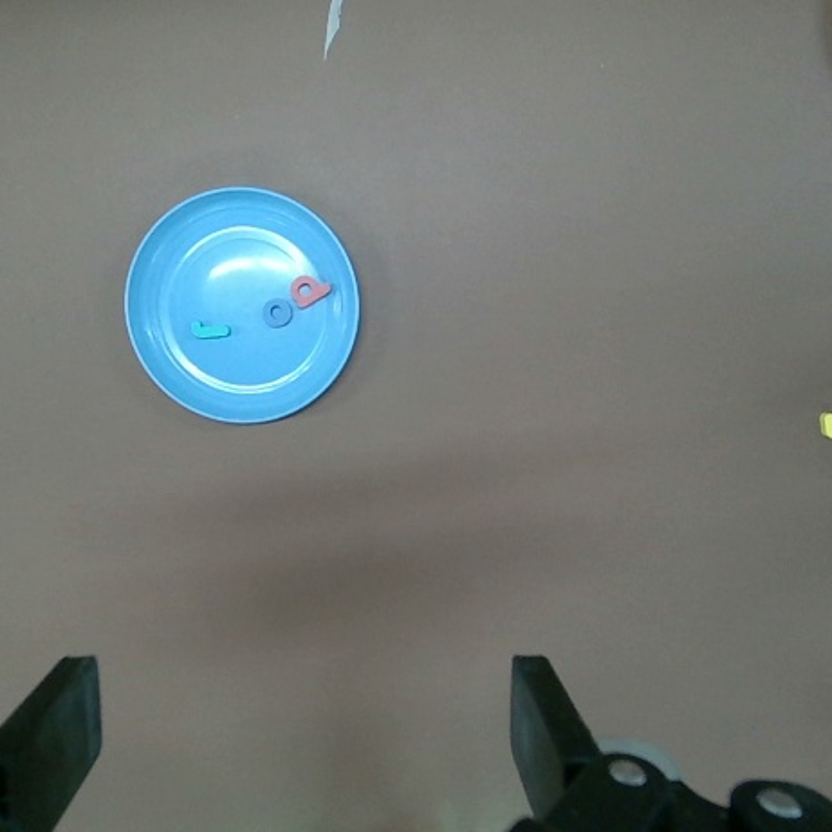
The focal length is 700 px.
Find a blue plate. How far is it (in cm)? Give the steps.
Position in the image: (177, 361)
Endpoints: (242, 188), (242, 423)
Apparent span = 423 - 188 = 235 px
Real span ≈ 19.8 cm
Distance from the camera = focal length × real span / apparent span = 700 × 19.8 / 235 = 59.0 cm
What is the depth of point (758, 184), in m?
0.600
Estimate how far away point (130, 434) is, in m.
0.629
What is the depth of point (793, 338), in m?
0.618
